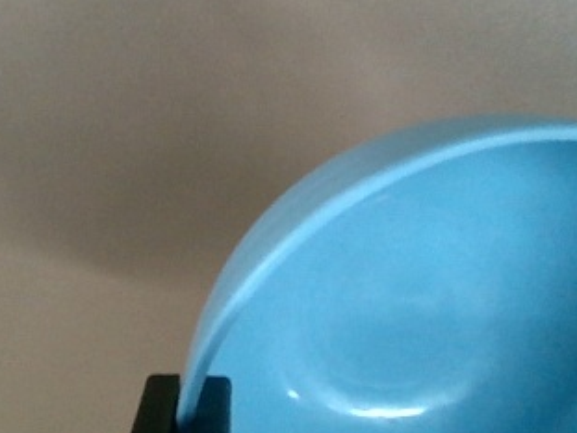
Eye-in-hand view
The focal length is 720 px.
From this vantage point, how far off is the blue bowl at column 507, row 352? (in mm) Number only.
204
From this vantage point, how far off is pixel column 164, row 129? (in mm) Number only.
303
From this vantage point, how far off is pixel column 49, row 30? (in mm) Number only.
283
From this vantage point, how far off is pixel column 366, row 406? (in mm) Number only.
207
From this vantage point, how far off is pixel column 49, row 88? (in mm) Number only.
293
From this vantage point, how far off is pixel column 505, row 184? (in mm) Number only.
179
